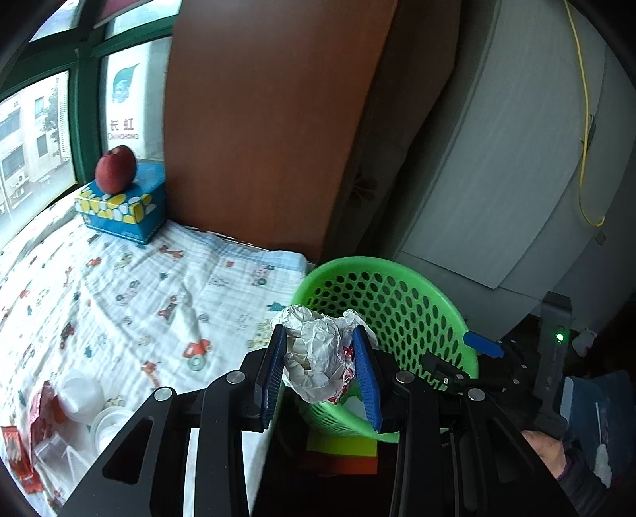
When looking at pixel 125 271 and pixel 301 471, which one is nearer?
pixel 125 271

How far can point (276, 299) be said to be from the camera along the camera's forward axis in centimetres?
33.6

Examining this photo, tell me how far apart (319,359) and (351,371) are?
0.019m

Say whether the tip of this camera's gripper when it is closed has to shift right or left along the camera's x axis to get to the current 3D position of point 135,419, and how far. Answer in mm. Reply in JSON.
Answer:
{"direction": "left", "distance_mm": 56}

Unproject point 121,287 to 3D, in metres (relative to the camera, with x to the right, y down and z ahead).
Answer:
(-0.306, 0.027, 0.292)

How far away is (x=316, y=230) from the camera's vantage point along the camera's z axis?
37.0cm

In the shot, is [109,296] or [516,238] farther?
[516,238]

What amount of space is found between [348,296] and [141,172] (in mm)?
478

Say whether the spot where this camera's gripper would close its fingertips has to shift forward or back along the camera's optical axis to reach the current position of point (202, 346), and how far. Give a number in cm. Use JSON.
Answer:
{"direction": "forward", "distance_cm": 13.6}

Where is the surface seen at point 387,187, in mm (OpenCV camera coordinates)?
(193, -228, 630)

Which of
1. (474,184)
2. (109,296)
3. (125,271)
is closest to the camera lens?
(109,296)

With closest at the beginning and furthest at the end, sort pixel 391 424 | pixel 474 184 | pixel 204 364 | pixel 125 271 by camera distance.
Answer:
pixel 391 424
pixel 204 364
pixel 125 271
pixel 474 184

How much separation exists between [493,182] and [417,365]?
1.458 ft

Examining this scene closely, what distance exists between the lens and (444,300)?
0.351 meters

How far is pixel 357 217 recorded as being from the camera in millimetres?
696

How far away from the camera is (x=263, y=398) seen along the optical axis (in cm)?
7.1

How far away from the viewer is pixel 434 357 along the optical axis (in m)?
0.200

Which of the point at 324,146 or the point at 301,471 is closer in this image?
the point at 324,146

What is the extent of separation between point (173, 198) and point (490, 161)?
0.661 meters

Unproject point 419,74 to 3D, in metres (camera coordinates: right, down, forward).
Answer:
(0.237, -0.452, 0.392)

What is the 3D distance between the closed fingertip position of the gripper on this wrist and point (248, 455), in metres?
0.174

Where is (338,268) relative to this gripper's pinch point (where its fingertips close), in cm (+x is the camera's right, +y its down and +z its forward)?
(3.0, -3.7, 22.0)

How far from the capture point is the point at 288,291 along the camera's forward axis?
1.136 feet

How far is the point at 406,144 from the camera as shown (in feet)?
1.726

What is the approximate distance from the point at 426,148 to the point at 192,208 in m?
0.545

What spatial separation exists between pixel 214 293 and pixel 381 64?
37.4cm

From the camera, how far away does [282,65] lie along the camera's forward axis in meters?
0.214
